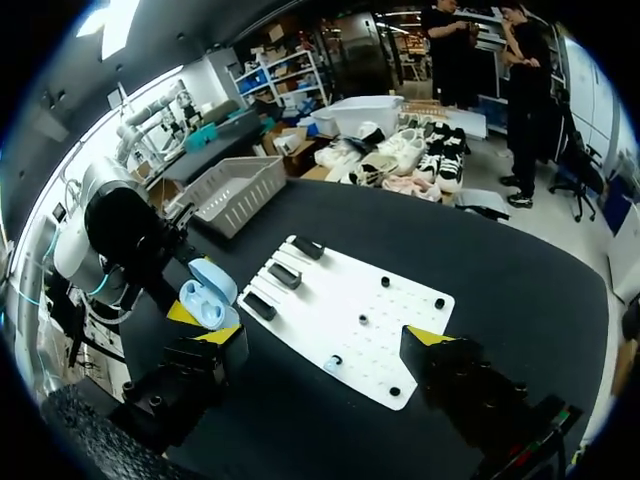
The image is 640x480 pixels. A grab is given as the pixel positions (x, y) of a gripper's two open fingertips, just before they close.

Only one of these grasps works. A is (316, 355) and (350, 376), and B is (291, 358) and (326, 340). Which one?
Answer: A

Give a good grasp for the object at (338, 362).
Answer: [[324, 356], [346, 369]]

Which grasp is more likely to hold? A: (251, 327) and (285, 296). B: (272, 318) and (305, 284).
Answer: A

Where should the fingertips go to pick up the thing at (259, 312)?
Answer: [[255, 319], [271, 298]]

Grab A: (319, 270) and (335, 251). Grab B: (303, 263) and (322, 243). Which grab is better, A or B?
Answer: B

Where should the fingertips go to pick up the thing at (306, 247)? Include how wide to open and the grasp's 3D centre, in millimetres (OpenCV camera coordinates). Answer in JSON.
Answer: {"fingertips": [[302, 261], [318, 243]], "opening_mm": 41, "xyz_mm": [-23, 1, 344]}

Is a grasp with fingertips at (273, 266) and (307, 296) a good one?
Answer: Yes

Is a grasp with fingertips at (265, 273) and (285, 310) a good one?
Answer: No

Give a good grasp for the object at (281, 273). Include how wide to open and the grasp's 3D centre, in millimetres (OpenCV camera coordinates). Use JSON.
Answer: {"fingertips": [[280, 290], [296, 269]], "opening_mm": 42, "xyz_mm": [-55, 45, 320]}

